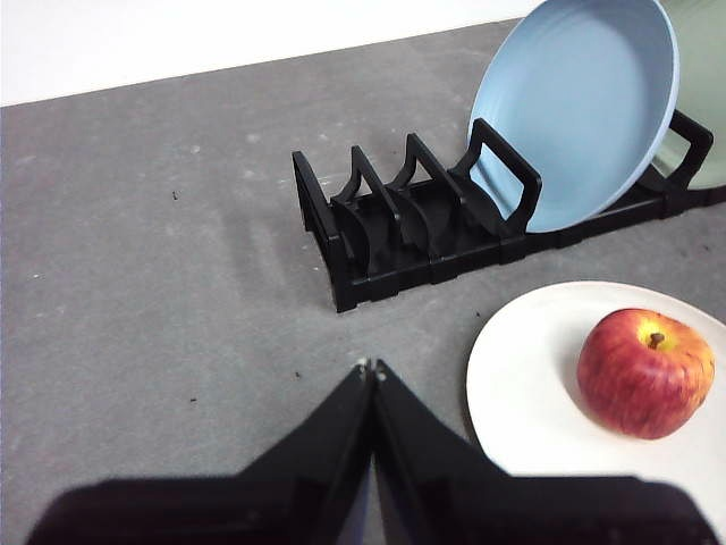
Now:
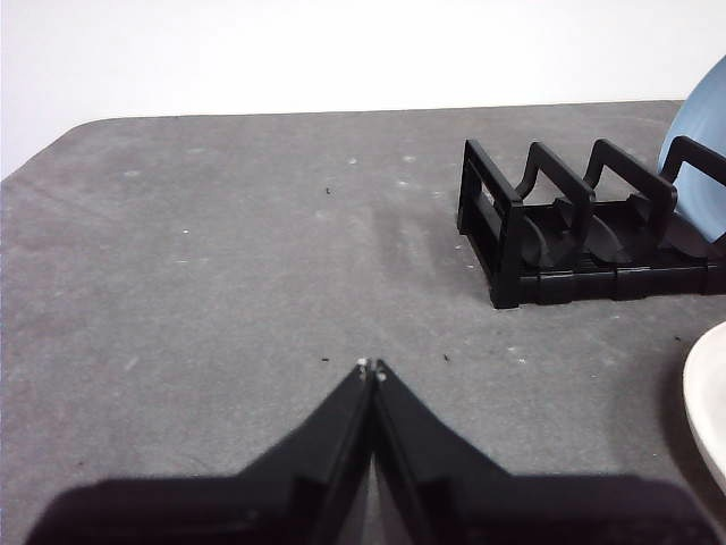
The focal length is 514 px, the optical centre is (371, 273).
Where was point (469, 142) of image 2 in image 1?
[294, 155]
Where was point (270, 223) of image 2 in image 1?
[121, 248]
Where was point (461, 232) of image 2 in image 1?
[306, 229]
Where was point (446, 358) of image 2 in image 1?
[297, 374]
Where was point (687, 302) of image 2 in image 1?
[489, 275]
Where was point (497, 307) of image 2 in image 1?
[339, 311]
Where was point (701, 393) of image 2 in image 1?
[480, 380]
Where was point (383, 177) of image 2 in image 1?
[229, 168]
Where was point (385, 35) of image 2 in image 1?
out of view
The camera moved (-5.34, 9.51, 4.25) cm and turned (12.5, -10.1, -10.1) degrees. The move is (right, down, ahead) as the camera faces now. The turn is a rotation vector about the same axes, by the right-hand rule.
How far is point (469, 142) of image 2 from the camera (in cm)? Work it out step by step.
Same point in image 1: (294, 155)
Lens distortion: small
With the camera's turn undone = (294, 155) rotated by (-12.5, 10.1, 10.1) degrees = (397, 266)
Disparity in y = 266 - 142 = 124 px
Pixels from centre = 266 - 273 = -7 px
Depth = (focal length * move down - pixels from centre * move ahead) / disparity = (514 * 9.51 - (-7) * 4.25) / 124 = (4888.14 - (-29.75)) / 124 = 4917.89 / 124 = 39.7 cm
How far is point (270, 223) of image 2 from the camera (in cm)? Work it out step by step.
Same point in image 1: (121, 248)
Lens distortion: small
With the camera's turn undone = (121, 248) rotated by (-12.5, 10.1, 10.1) degrees = (222, 325)
Disparity in y = 325 - 223 = 102 px
Pixels from centre = 325 - 273 = 52 px
Depth = (focal length * move down - pixels from centre * move ahead) / disparity = (514 * 9.51 - 52 * 4.25) / 102 = (4888.14 - 221) / 102 = 4667.14 / 102 = 45.8 cm
